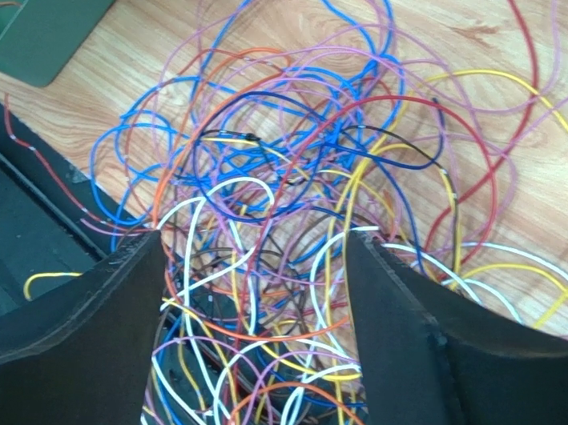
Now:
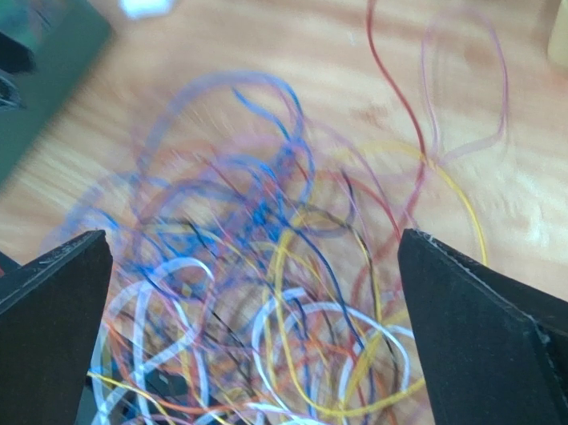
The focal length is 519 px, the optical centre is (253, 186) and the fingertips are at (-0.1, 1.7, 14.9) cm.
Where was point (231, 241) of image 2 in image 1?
[299, 163]
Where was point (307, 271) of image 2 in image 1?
[379, 205]
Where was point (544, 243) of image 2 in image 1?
out of view
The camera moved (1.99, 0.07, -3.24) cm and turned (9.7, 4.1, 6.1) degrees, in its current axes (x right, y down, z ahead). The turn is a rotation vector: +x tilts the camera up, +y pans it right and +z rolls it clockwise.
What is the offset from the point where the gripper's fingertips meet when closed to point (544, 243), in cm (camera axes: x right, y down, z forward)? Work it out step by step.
Match in image 1: out of view, so can't triangulate
Depth by eye: about 27.9 cm
Right of the camera: about 15.8 cm
Down from the camera: about 3.1 cm
Offset = (right, down, depth) - fingertips = (15.8, 3.1, 27.9) - (-0.1, 1.7, 14.9) = (15.9, 1.4, 13.0) cm
Between the fingers? no
